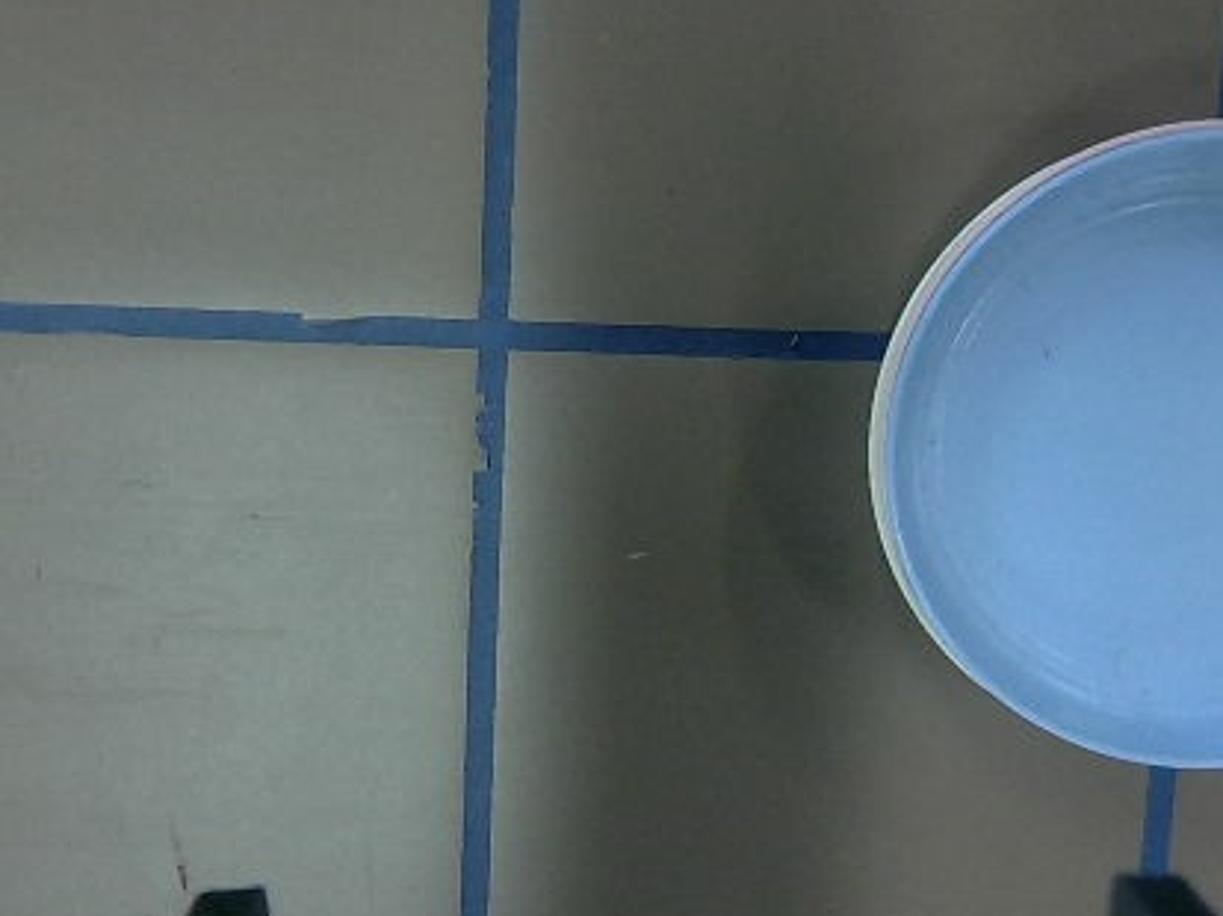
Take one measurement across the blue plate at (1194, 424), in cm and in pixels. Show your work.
True span ≈ 20.7 cm
Opposite edges: (1191, 125), (1191, 766)
Span in pixels = 766 − 125 = 641 px
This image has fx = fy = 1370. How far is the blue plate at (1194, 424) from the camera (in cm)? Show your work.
Depth = focal length × true span ÷ span in pixels = 1370 × 20.7 ÷ 641 = 44.2 cm
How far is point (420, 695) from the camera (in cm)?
47.5
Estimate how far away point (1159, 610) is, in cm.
46.5
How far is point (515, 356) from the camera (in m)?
0.460
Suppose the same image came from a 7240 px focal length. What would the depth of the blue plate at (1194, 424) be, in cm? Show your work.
Depth = focal length × true span ÷ span in pixels = 7240 × 20.7 ÷ 641 = 233.8 cm
